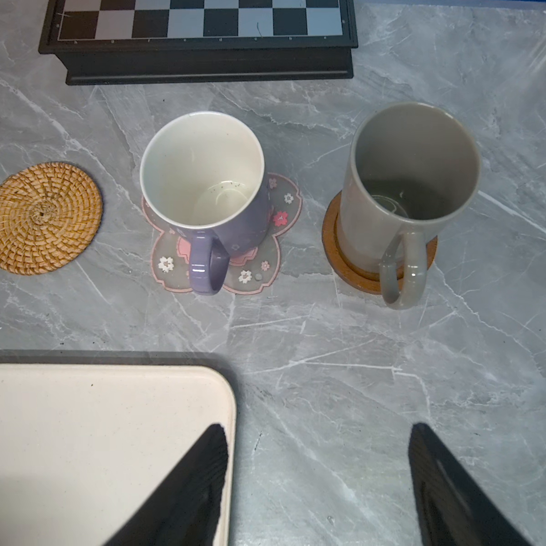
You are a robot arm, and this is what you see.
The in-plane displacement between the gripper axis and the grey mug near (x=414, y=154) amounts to 77 millimeters right and 52 millimeters up.
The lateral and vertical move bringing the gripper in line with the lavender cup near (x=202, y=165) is 97 millimeters left and 39 millimeters up.
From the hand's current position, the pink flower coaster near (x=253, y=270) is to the left.
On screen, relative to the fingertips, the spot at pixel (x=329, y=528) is lower.
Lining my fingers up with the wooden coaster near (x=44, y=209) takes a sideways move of 257 millimeters left.
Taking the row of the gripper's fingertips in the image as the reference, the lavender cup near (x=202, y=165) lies above it.
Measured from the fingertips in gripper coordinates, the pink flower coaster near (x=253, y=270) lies 57 millimeters left, 46 millimeters down and 194 millimeters forward.
